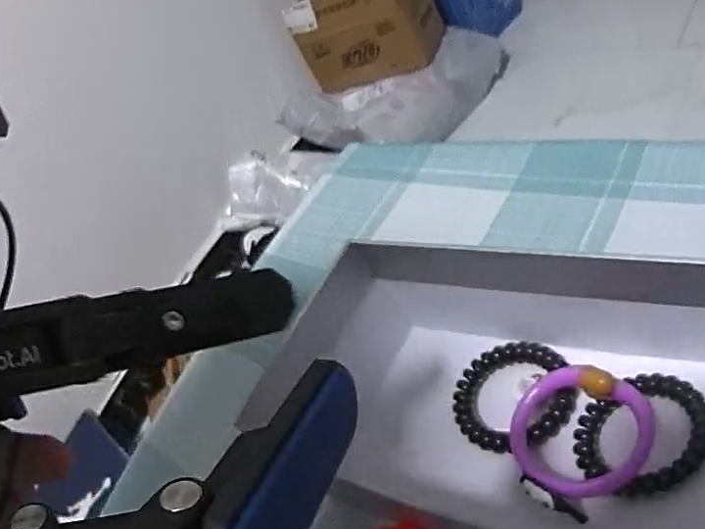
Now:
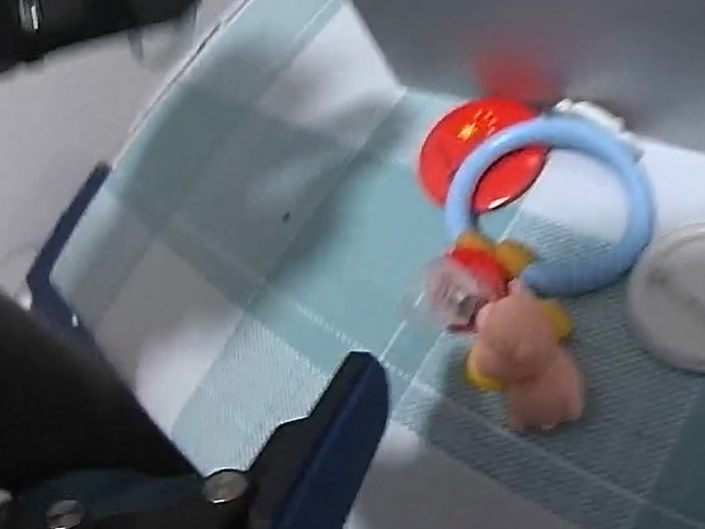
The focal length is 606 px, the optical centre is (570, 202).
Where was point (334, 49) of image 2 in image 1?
hidden
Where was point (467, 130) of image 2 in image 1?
out of view
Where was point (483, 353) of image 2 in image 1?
out of view
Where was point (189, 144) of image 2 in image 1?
hidden
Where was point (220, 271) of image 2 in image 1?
out of view
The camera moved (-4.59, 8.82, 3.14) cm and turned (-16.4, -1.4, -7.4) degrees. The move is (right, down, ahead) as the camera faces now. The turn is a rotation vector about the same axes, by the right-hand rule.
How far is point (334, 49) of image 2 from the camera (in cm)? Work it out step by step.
In image 1: hidden, so can't triangulate
Depth ~ 24.7 cm
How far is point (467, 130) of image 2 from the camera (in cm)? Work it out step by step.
In image 1: out of view, so can't triangulate
Depth ~ 19.3 cm
